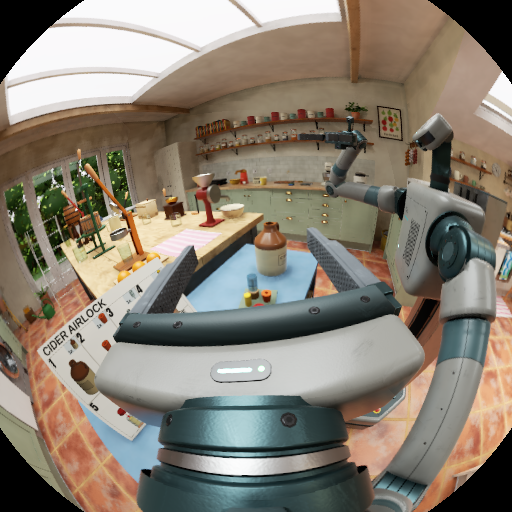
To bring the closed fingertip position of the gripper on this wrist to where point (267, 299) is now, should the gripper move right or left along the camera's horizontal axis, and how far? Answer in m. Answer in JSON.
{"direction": "right", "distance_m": 0.046}

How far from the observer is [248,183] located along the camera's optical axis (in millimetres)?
3109

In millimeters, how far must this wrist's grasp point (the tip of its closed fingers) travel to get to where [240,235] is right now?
859

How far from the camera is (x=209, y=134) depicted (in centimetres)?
298.2

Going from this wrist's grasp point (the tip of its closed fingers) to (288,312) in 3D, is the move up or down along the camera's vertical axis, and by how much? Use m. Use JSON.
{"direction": "down", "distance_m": 0.034}

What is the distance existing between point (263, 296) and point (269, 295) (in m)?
0.02

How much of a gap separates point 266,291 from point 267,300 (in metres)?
0.03

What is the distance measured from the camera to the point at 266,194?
274.9cm

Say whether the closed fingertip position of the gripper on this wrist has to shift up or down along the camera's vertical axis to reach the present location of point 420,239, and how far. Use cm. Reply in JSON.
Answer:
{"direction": "up", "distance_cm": 3.0}

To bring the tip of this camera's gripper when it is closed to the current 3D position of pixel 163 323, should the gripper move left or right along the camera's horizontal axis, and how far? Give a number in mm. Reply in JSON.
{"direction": "left", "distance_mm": 36}

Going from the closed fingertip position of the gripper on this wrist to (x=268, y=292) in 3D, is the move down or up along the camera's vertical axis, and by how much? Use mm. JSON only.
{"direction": "down", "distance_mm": 140}

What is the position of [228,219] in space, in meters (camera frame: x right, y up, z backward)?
(-0.187, 0.248, -1.236)

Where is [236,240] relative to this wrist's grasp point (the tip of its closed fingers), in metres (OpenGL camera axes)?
(-0.112, 0.082, -0.908)

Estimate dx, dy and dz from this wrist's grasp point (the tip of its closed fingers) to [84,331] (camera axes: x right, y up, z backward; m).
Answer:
(-0.371, -0.177, -0.052)

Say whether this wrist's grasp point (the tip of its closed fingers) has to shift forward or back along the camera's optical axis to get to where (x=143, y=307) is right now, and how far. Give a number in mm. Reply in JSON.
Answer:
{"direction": "back", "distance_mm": 105}

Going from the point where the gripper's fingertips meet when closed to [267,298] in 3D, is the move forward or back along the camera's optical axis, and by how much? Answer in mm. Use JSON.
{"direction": "forward", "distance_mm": 431}

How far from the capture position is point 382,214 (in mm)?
2548

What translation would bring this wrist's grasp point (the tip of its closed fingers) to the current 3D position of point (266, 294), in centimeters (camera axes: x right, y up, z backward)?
(4.3, -14.6, -43.1)

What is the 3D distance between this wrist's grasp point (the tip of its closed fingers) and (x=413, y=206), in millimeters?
491

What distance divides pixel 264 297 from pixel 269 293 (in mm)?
23
